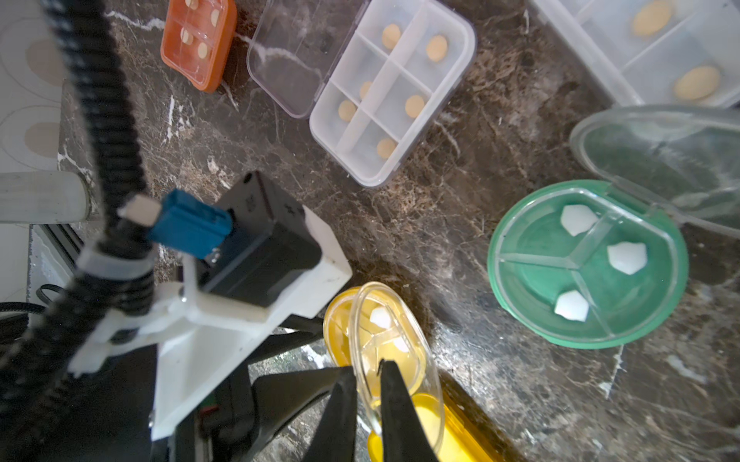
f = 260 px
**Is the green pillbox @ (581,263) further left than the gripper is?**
no

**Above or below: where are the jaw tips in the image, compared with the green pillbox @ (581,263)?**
below

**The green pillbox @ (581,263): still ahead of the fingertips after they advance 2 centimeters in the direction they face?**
yes

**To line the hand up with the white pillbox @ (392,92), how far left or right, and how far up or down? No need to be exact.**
right: 1 centimeter; up: 9 centimeters

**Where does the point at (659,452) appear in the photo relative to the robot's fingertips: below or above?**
below

